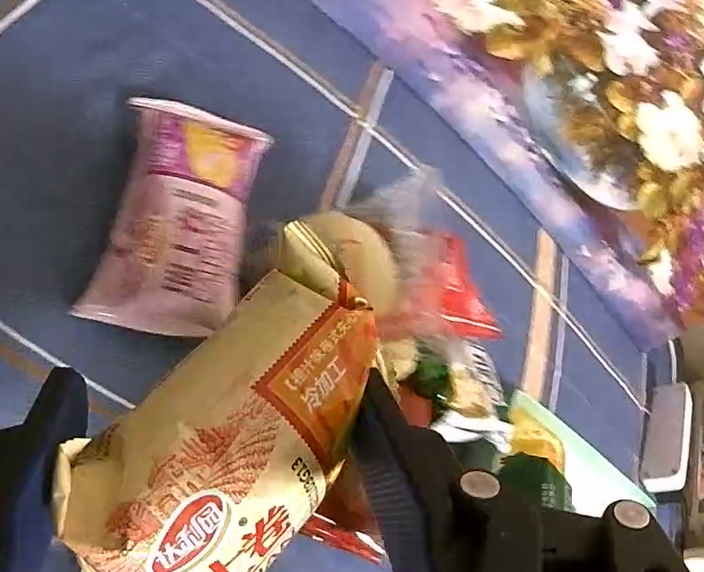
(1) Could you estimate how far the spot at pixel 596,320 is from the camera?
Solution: 49.2 centimetres
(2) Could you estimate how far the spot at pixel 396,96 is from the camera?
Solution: 37.3 centimetres
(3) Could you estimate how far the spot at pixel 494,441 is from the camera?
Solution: 28.1 centimetres
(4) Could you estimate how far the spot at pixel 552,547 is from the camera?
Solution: 7.5 centimetres
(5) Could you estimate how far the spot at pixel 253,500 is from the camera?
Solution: 8.7 centimetres
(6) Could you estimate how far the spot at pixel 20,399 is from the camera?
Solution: 17.0 centimetres
